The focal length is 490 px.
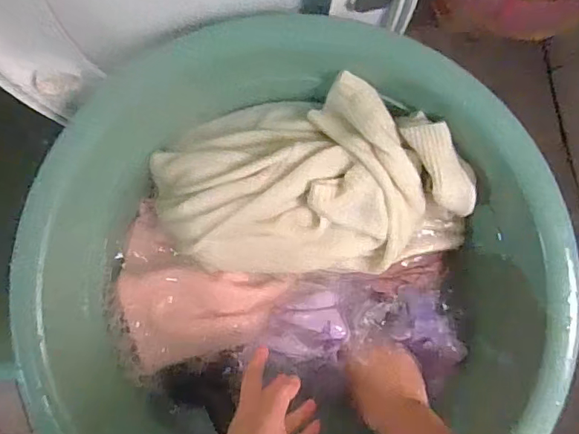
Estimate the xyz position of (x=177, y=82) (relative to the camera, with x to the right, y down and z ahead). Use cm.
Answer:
(-11.1, -13.4, 49.2)

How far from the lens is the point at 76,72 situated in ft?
1.45

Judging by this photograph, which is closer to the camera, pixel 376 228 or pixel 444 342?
pixel 376 228

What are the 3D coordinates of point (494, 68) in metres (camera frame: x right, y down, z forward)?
(0.432, -0.313, 1.023)

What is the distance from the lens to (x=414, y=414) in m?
0.47

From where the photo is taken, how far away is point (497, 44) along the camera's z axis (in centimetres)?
98.3

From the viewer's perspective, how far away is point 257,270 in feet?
1.70

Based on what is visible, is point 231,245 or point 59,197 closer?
point 59,197

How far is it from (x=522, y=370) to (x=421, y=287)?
0.400 ft

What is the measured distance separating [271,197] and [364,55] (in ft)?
0.55

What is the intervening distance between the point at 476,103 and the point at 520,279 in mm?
176

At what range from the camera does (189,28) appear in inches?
18.33

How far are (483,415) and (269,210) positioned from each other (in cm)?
29.2

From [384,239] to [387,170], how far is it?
0.07 metres

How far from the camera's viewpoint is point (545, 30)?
877 mm

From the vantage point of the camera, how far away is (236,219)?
1.587 ft

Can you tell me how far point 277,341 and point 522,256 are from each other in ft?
0.87

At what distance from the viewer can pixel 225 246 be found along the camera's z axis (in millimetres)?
501

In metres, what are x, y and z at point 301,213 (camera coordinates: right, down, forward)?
(0.012, -0.003, 0.484)

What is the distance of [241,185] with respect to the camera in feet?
1.57

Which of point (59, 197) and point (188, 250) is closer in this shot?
point (59, 197)
